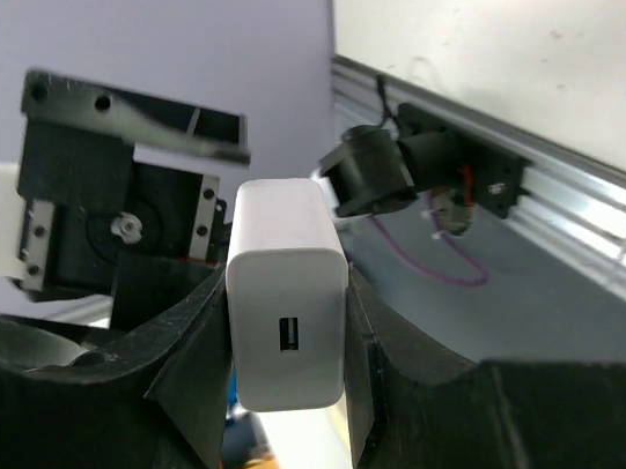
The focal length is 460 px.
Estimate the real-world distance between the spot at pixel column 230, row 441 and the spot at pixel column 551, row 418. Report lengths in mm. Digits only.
2889

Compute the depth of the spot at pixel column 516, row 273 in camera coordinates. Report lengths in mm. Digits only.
482

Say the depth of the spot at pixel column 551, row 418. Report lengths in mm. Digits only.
32

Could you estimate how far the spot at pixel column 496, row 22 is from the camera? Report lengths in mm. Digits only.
402

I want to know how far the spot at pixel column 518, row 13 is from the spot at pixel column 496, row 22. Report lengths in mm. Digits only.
25

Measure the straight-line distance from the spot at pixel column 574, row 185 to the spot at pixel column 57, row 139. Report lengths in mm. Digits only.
383

